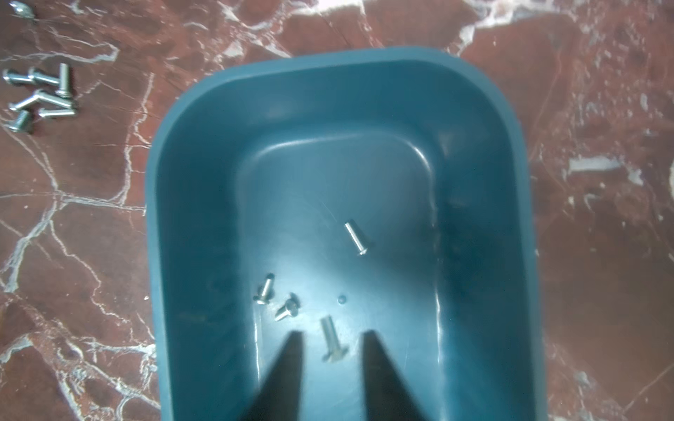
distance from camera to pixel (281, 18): 0.169 metres.
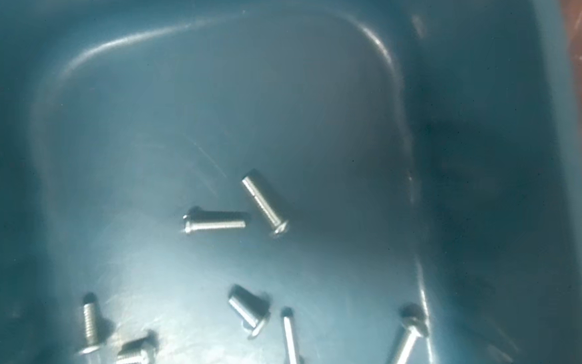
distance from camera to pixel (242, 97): 0.163 metres.
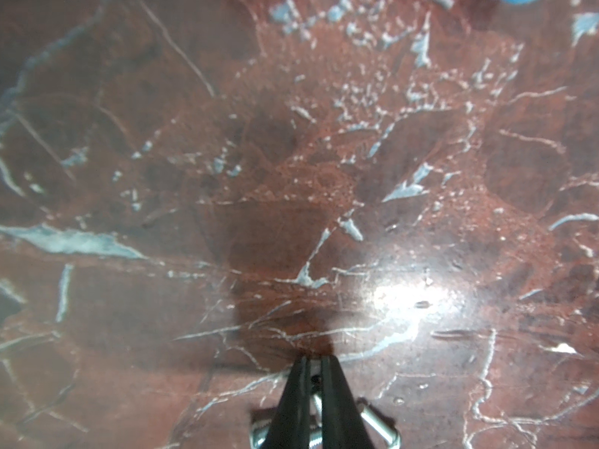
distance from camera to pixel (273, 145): 0.074 metres.
